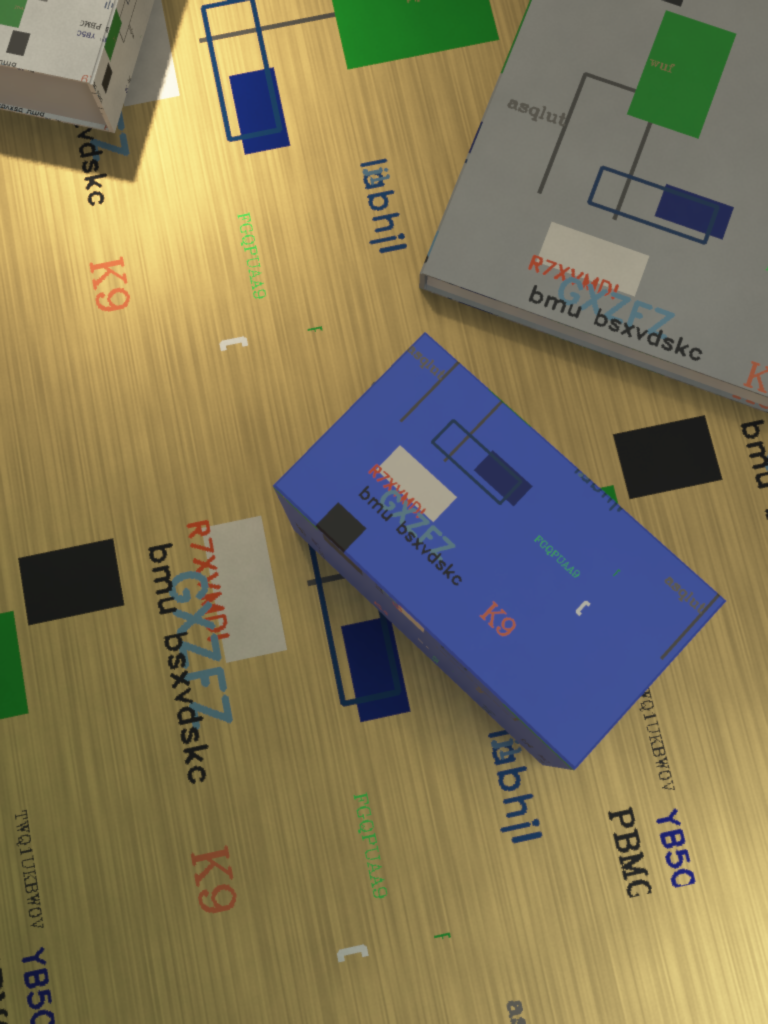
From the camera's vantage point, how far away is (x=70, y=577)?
42.7 centimetres

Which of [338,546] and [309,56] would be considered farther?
[309,56]

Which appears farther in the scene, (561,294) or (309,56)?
(309,56)

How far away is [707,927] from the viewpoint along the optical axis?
0.401 m

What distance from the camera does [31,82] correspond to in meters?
0.441

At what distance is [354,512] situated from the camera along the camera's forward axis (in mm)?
352

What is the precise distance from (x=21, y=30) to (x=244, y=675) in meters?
0.254

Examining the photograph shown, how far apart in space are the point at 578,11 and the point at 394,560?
246mm

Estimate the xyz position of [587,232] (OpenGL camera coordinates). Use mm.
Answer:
(77, 105, -435)

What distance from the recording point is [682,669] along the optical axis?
41.9 centimetres

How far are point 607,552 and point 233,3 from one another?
28.3 cm

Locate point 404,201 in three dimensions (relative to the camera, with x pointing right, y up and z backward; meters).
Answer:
(0.008, 0.122, -0.455)

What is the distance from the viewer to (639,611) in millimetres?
346

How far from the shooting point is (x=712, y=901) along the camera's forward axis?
1.322ft

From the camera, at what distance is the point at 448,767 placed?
413 mm

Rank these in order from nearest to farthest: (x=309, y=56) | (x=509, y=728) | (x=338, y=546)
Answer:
(x=338, y=546), (x=509, y=728), (x=309, y=56)

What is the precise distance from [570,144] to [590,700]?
0.726 ft

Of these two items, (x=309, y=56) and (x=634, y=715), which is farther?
(x=309, y=56)

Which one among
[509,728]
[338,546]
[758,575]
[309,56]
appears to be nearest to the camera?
[338,546]

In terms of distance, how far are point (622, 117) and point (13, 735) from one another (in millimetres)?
325

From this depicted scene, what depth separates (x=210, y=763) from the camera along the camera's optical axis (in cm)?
41.4

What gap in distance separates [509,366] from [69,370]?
0.552ft

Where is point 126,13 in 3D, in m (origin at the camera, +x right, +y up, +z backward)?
(-0.099, 0.192, -0.446)
